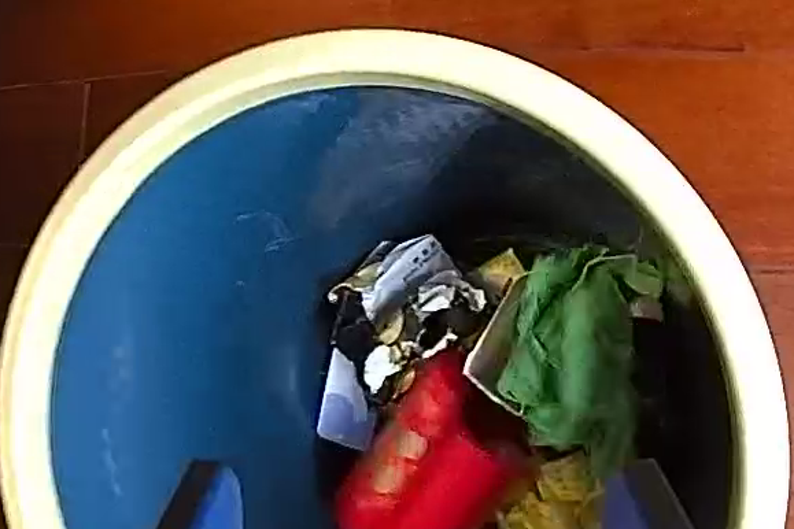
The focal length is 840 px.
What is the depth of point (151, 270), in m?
0.289
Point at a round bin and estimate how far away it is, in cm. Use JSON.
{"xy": [162, 340], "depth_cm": 30.9}
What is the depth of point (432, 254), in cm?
38.6
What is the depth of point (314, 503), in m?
0.386
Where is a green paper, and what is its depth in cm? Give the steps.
Position in the image: (567, 370)
Edge pixels: (559, 449), (595, 245)
Size in pixels = sqrt((595 - 559)^2 + (449 - 245)^2) = 207 px
Actual size ≈ 8.1 cm
Distance = focal length * actual size / size in pixels = 840 * 8.1 / 207 = 32.9 cm
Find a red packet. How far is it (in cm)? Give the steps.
Position in the image: (436, 469)
Edge pixels: (374, 439), (484, 524)
Size in pixels = sqrt((484 - 374)^2 + (524 - 439)^2) = 139 px
Actual size ≈ 6.1 cm
Distance = focal length * actual size / size in pixels = 840 * 6.1 / 139 = 36.9 cm
